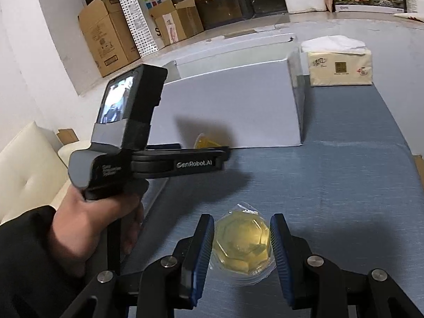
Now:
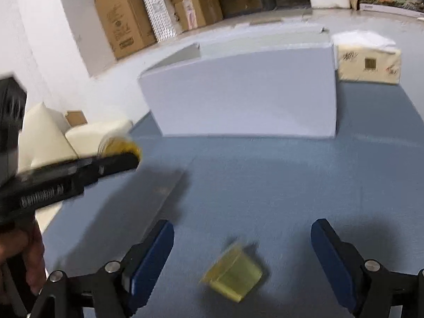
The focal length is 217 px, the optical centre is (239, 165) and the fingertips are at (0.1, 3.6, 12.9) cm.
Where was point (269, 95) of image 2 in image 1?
[234, 111]
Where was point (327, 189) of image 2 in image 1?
[290, 196]
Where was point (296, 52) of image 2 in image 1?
[257, 69]
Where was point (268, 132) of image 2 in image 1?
[237, 144]
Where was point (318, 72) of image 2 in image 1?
[278, 87]
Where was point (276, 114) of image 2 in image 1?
[243, 128]
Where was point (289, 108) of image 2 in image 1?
[253, 121]
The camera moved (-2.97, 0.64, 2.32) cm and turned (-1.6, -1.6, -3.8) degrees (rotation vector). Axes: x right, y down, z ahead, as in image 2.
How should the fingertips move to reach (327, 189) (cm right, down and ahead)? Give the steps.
In image 1: (290, 196)
Lens distortion: too large to triangulate
Depth by eye ~ 20.5 cm
Right of the camera ~ 8.9 cm
Down from the camera ~ 2.4 cm
Offset = (right, down, depth) - fingertips = (8.9, 2.4, 20.5) - (0.1, 3.6, 12.9) = (8.8, -1.2, 7.6) cm
Between the fingers? no
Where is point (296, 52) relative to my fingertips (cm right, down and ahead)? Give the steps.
In image 1: (257, 69)
Lens distortion: too large to triangulate
Depth by eye ~ 19.6 cm
Right of the camera ~ 5.8 cm
Down from the camera ~ -11.7 cm
Offset = (right, down, depth) - fingertips = (5.8, -11.7, 19.6) - (0.1, 3.6, 12.9) = (5.7, -15.3, 6.7) cm
Between the fingers? no
